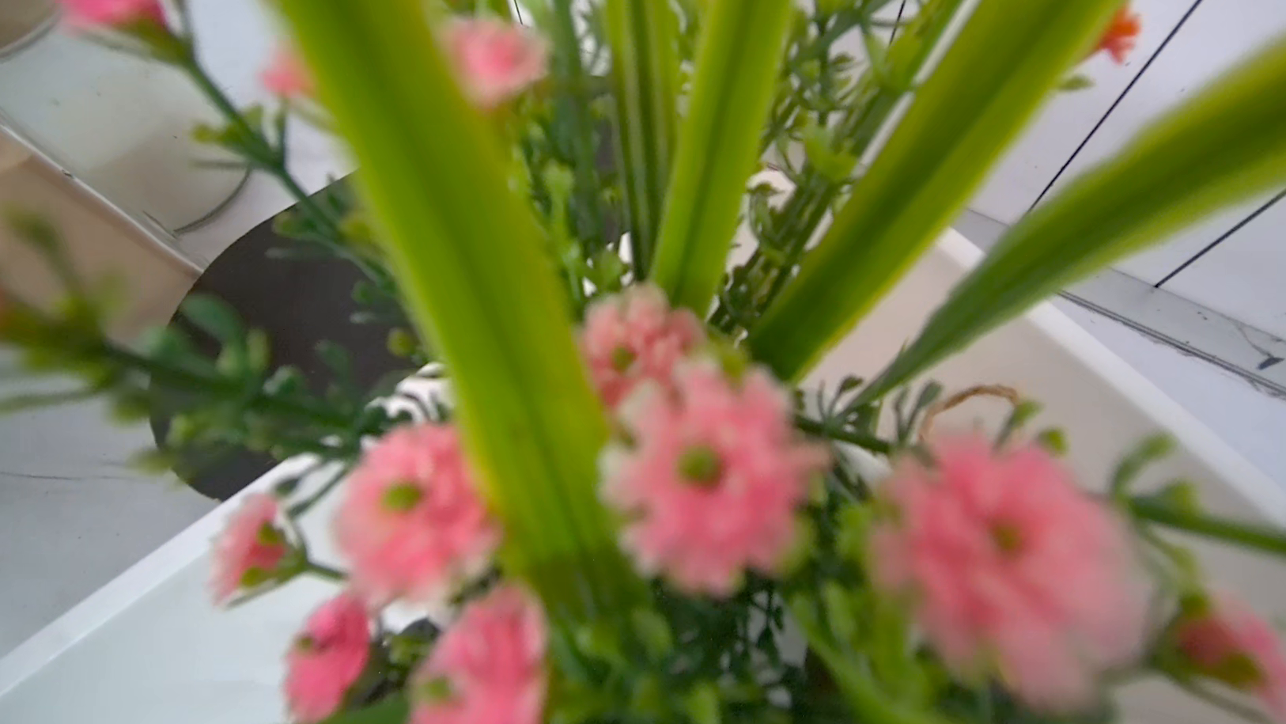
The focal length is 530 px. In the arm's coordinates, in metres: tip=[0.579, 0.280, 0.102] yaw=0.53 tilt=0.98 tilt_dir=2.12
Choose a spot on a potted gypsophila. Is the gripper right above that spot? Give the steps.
Potted gypsophila: at (924, 633)
Going straight down, the gripper lands at: (680, 656)
Gap right in the picture ≈ 0.026 m
Gap up in the picture ≈ 0.000 m
Picture right, in the arm's axes = (cos(yaw), sin(yaw)) = (cos(0.53), sin(0.53)) = (0.863, 0.506)
Picture up, in the arm's axes = (-sin(yaw), cos(yaw)) = (-0.506, 0.863)
Move = gap right * picture right + gap up * picture up = 0.026 * (0.863, 0.506) + 0.000 * (-0.506, 0.863) = (0.022, 0.013) m
Goal = tip + move = (0.579, 0.280) + (0.022, 0.013) = (0.601, 0.293) m
Distance to move = sqrt(0.022^2 + 0.013^2) = 0.026 m
Lined up (within 0.02 m)? 0.026 >= 0.02, so no
